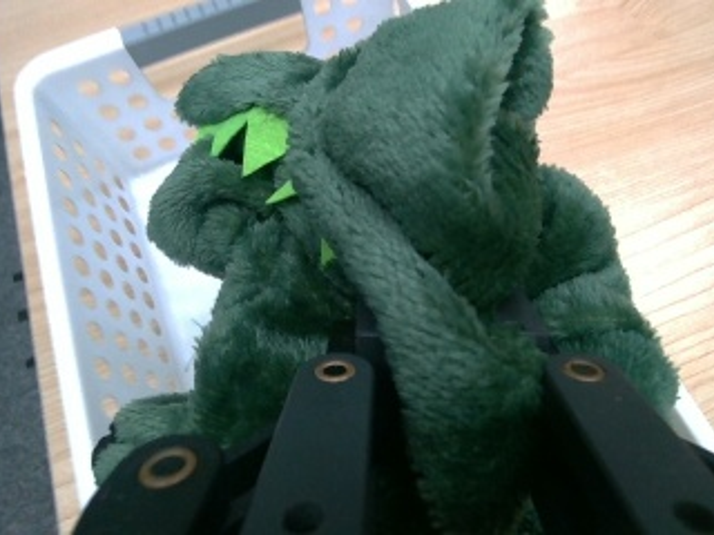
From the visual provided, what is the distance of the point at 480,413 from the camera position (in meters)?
0.07

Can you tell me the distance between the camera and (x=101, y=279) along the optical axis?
19.8cm

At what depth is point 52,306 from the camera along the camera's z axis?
16.8 centimetres

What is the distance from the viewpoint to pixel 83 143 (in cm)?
23.3

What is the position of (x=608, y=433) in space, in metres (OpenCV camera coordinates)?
(0.031, 0.021, 0.059)

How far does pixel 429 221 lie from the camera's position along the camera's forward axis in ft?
0.26

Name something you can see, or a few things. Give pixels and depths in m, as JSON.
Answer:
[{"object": "basket", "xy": [92, 201], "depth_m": 0.219}, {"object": "plush toy", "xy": [433, 224], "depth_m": 0.079}]

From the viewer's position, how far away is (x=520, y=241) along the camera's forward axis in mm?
84

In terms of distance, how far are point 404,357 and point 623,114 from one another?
254 millimetres

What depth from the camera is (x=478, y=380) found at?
0.234ft

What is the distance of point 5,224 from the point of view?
991mm

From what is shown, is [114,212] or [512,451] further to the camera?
[114,212]

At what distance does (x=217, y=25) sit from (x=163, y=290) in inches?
5.00

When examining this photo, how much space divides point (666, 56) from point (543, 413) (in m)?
0.29

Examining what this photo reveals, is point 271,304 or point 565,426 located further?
point 271,304

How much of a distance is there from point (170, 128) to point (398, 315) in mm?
220

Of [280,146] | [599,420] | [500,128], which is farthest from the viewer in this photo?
[280,146]

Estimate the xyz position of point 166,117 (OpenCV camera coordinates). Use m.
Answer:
(-0.096, -0.076, 0.248)
